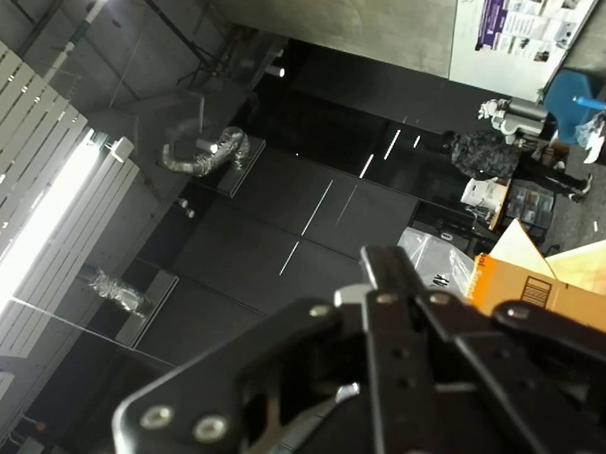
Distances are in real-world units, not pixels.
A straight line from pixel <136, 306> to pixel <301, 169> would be 8.4 ft long.
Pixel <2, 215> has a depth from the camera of 7.7 ft.
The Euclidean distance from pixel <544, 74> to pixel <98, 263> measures 14.2 ft.
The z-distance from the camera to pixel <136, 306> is 16.4 ft.
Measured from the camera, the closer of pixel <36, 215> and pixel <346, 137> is pixel <36, 215>.
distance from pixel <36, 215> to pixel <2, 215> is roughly 0.6 ft
